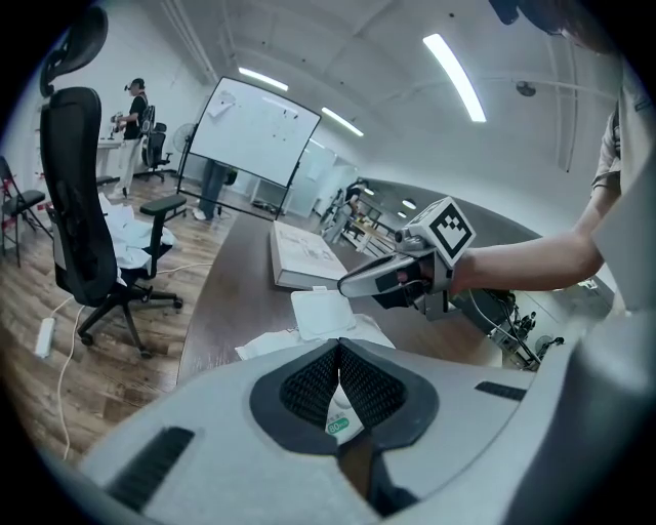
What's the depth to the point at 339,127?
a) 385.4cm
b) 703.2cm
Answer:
a
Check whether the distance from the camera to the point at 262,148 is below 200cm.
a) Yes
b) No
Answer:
a
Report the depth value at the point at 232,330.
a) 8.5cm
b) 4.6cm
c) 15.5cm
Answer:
c
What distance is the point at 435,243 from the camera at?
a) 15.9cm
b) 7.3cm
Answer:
a
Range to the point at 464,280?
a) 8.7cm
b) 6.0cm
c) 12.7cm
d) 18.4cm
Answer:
d
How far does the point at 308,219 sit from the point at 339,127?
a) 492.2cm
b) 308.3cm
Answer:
b
